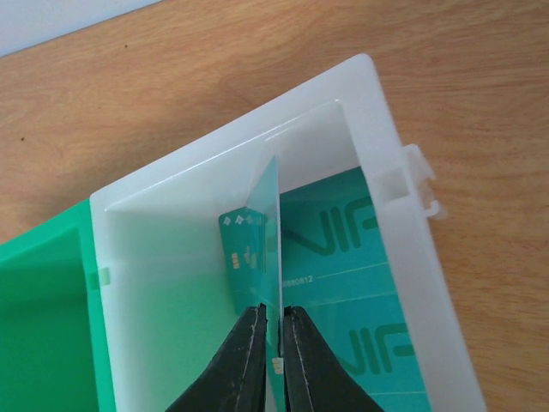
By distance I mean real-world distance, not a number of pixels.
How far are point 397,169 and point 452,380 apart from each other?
48 millimetres

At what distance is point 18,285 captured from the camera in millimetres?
198

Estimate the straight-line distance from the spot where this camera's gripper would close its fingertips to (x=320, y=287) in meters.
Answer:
0.06

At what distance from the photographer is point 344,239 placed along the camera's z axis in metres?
0.15

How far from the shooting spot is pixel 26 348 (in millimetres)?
195

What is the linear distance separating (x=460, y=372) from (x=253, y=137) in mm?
80

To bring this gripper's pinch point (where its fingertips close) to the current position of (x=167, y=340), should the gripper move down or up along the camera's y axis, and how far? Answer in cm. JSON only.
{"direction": "down", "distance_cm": 2.3}

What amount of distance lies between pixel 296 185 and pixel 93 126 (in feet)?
0.69

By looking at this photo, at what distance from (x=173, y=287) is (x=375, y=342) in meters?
0.09

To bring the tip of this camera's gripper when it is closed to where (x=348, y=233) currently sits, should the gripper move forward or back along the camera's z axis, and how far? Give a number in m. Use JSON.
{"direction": "forward", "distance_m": 0.052}

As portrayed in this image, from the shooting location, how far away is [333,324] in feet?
0.51

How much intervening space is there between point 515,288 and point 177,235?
5.61 inches

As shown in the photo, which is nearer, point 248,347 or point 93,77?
point 248,347

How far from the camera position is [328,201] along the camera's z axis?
0.499 feet

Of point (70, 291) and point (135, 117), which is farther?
point (135, 117)

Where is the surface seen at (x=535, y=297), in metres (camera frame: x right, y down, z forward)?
(0.099, 0.035, 0.125)

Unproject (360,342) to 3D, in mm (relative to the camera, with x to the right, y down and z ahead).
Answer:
(39, 62, 149)

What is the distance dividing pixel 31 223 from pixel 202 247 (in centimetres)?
25.0

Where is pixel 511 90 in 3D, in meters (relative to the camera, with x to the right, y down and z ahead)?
(0.096, -0.045, 0.133)

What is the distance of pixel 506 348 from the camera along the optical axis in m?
0.13

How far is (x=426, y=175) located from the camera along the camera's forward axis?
0.476 feet

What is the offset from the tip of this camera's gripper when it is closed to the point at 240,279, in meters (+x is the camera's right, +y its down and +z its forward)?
(-0.017, 0.005, 0.079)

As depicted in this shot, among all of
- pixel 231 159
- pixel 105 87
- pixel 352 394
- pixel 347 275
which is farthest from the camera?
pixel 105 87

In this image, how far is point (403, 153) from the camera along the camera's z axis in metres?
0.08

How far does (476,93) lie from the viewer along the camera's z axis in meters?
0.14

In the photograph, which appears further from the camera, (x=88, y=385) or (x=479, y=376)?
(x=88, y=385)

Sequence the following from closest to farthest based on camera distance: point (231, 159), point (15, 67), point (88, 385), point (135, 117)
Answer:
1. point (231, 159)
2. point (88, 385)
3. point (135, 117)
4. point (15, 67)
